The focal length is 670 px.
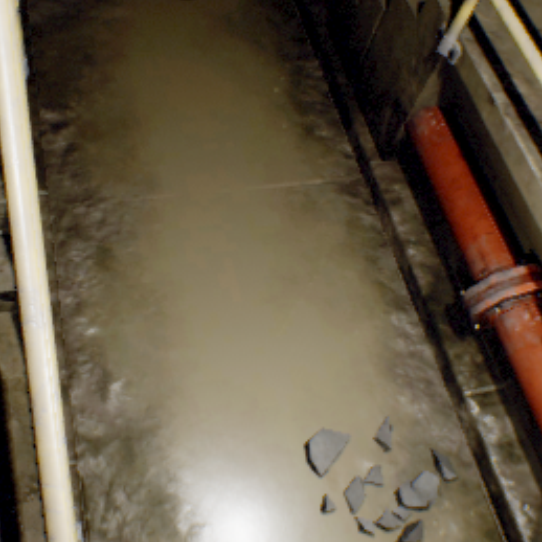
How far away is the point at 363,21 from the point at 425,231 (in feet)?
3.81

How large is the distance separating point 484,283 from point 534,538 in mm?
1008

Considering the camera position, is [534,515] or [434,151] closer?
[534,515]

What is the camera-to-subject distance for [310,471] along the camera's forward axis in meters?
2.82

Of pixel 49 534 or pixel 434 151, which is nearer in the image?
pixel 49 534

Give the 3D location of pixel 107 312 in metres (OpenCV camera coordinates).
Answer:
(-0.75, 0.18, 2.96)

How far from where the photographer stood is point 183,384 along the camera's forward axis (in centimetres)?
288

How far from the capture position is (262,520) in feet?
8.82

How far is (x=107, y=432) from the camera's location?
2.71 m

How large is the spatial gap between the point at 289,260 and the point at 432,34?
1.20 meters

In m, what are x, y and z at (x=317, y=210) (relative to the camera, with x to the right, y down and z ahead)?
(0.22, -0.32, 3.48)

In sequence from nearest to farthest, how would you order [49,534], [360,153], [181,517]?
[49,534] < [181,517] < [360,153]

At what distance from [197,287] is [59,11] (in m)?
1.96

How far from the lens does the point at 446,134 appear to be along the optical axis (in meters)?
3.17

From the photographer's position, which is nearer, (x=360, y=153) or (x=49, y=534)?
(x=49, y=534)

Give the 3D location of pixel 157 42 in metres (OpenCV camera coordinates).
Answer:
(-0.68, -1.34, 3.83)

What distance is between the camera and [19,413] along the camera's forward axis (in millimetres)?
2266

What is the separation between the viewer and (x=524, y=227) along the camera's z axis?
2.89 m

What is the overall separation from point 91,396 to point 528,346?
1763mm

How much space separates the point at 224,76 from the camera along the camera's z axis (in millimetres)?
3807

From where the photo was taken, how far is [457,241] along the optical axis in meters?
3.04

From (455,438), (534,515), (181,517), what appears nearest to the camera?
(181,517)

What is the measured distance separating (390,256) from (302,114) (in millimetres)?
979
